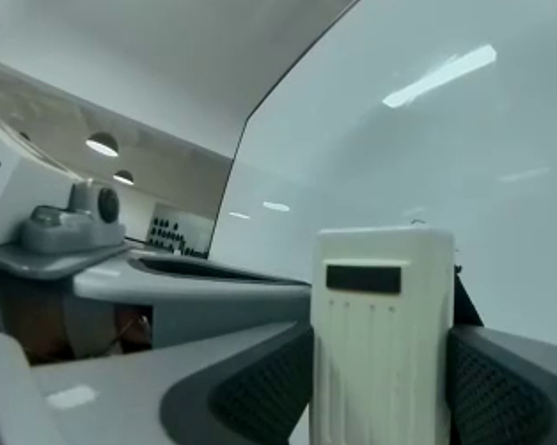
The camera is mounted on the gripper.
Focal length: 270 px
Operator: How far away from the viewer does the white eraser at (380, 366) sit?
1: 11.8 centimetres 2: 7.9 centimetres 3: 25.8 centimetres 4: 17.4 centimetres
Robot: 2
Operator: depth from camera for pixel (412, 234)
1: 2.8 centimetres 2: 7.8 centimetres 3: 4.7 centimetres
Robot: 2
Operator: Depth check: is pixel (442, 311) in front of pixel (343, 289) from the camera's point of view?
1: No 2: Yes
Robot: 2
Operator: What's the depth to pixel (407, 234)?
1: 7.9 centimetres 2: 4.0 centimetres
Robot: 1
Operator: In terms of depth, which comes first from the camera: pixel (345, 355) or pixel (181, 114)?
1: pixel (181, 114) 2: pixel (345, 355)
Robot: 2
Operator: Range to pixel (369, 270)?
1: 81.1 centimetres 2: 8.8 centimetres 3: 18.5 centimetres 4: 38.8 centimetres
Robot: 2
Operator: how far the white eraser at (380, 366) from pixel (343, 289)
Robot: 3.0 centimetres.
